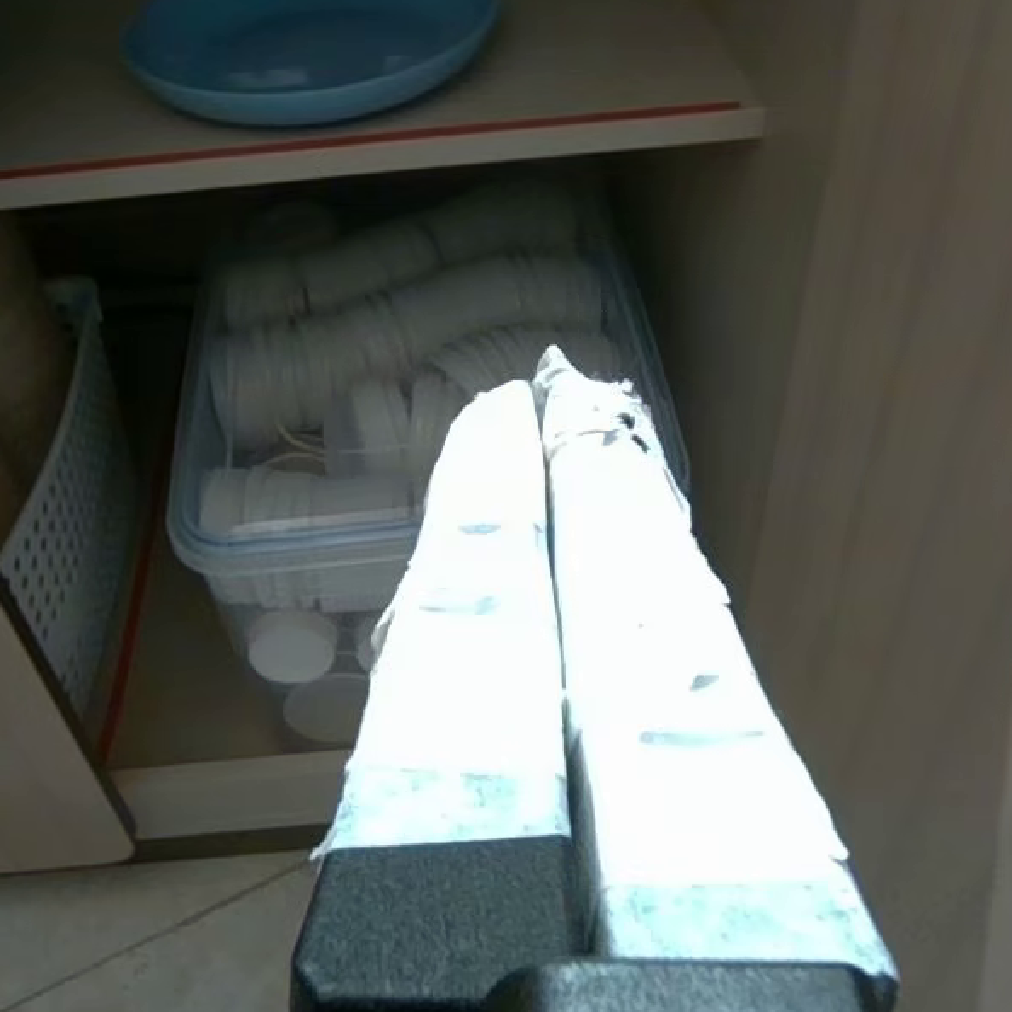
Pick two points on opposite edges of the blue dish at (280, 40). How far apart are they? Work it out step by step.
Physical span ≈ 19.2 cm
Opposite edges: (125, 58), (496, 17)
Apparent span = √((496 − 125)² + (58 − 17)²) = 373 px
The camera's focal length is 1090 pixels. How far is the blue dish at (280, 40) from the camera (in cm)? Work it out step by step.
Distance from the camera = focal length × physical span ÷ apparent span = 1090 × 19.2 ÷ 373 = 56.1 cm
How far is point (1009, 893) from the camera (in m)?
0.380
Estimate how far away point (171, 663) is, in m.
0.815
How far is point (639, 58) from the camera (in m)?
0.560
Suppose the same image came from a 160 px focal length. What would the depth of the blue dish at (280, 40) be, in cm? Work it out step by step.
Distance from the camera = focal length × physical span ÷ apparent span = 160 × 19.2 ÷ 373 = 8.2 cm
